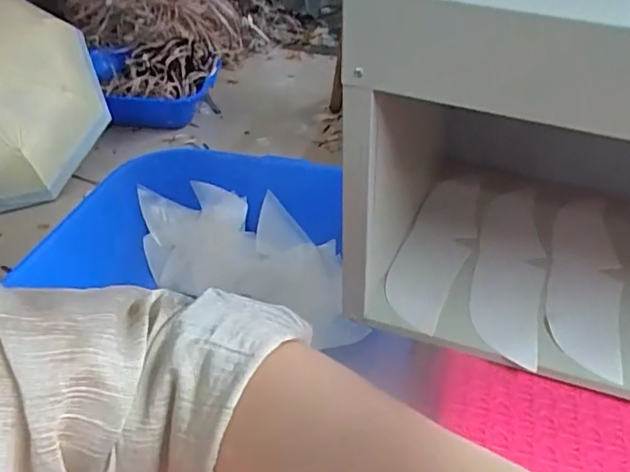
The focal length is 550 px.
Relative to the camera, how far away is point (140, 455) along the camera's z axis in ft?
0.678

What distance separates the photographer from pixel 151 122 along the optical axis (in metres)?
2.561

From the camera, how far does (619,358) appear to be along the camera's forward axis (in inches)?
16.63

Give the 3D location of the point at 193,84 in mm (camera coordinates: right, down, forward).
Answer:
(-564, -709, 2638)

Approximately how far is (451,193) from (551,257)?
5.57 inches

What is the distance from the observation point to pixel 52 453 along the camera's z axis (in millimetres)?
182

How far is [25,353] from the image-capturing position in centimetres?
18.6

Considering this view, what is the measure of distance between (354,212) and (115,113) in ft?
7.977

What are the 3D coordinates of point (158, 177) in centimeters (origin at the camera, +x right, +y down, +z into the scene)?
(-27.5, -10.3, 100.3)

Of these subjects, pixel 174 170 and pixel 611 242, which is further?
pixel 174 170

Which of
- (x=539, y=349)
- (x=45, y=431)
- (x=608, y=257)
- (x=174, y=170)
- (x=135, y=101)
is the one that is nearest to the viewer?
(x=45, y=431)

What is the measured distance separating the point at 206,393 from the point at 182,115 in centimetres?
262.3

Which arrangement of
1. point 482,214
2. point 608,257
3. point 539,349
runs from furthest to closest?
point 482,214
point 608,257
point 539,349

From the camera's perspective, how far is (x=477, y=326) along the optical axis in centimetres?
45.4

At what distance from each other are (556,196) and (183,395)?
1.739 feet

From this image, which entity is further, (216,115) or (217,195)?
(216,115)

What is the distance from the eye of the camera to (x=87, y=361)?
0.637 ft

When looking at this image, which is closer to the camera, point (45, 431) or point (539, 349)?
point (45, 431)

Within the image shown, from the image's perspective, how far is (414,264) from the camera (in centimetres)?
53.2

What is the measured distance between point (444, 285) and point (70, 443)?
1.192ft

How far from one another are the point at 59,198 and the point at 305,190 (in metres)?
1.523

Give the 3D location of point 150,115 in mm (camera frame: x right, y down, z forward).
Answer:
(-737, -543, 2550)

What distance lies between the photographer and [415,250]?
550 mm
